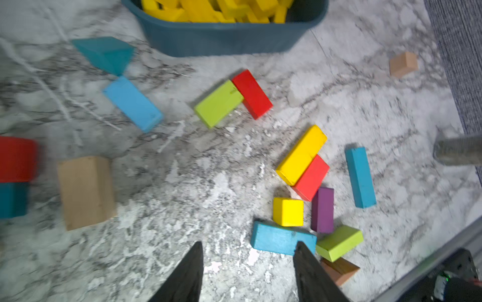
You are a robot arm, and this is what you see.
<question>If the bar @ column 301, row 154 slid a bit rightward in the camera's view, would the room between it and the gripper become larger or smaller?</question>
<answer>larger</answer>
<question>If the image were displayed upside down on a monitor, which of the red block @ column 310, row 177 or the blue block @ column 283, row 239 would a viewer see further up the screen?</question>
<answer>the blue block</answer>
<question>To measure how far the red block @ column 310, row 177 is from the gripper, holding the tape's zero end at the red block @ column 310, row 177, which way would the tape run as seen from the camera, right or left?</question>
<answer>left</answer>
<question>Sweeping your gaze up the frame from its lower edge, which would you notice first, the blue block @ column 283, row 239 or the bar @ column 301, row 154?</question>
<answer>the blue block</answer>
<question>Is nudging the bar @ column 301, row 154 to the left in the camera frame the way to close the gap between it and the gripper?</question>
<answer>yes</answer>
